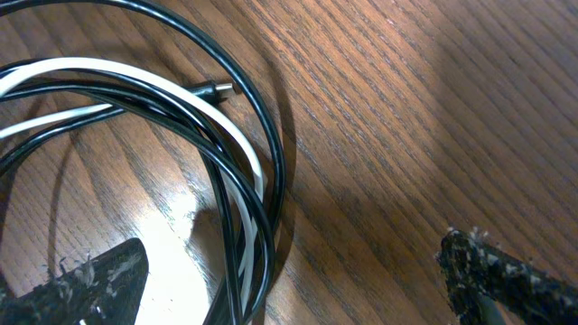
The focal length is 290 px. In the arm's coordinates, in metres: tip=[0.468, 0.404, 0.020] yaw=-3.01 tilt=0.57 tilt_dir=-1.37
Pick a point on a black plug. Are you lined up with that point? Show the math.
Black plug: pixel (215, 89)
Going straight down, the gripper lands at: (288, 257)
Error right in the image ≈ -0.030 m
Error up in the image ≈ 0.065 m
Image right, in the arm's axes = (cos(yaw), sin(yaw)) = (cos(-3.01), sin(-3.01)) = (-0.991, -0.131)
Image up, in the arm's axes = (-sin(yaw), cos(yaw)) = (0.131, -0.991)
Move = error right × image right + error up × image up = -0.030 × (-0.991, -0.131) + 0.065 × (0.131, -0.991) = (0.038, -0.060) m
New position = tip + move = (0.468, 0.404) + (0.038, -0.060) = (0.506, 0.344) m
Distance to move = √(0.038² + (-0.060)²) = 0.071 m
Lined up (within 0.02 m)? 0.071 ≥ 0.02, so no
